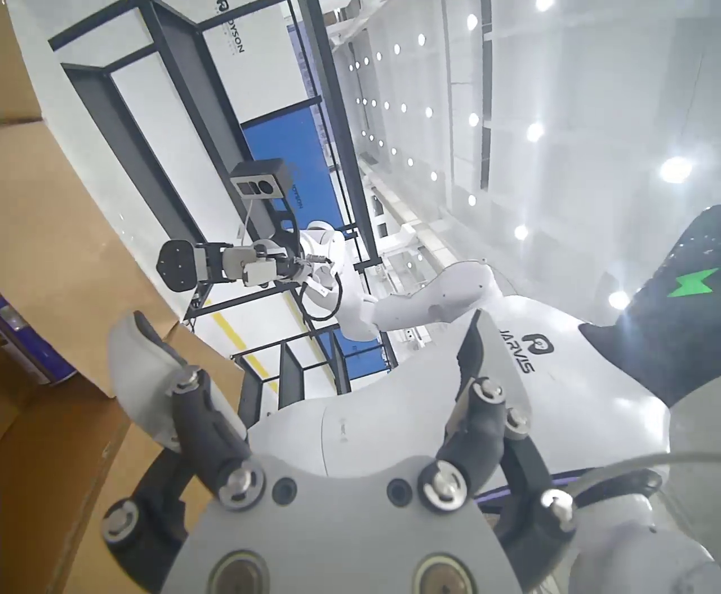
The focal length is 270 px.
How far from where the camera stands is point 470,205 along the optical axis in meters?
5.214

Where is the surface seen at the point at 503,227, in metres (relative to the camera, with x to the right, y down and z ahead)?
(2.926, -1.365, 4.866)

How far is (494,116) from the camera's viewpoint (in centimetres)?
410.0

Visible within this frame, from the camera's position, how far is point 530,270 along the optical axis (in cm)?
479.7

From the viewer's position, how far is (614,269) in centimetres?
369.1

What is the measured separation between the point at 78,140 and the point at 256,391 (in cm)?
179.8

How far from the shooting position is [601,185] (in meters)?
3.385

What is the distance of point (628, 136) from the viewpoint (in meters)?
2.911

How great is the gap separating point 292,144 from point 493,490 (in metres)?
3.132

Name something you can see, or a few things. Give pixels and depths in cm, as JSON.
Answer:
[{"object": "box wall", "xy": [55, 236], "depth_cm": 21.9}]

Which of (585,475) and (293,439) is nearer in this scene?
(585,475)

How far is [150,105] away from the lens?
1.982 metres

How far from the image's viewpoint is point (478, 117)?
167.83 inches

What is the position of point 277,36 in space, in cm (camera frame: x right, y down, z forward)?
(-58.0, -228.6, 217.7)

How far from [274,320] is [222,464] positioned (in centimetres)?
304.5

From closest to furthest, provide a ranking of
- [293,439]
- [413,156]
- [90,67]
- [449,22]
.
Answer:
[293,439] < [90,67] < [449,22] < [413,156]

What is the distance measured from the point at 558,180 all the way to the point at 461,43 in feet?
8.360

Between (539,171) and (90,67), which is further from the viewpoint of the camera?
(539,171)
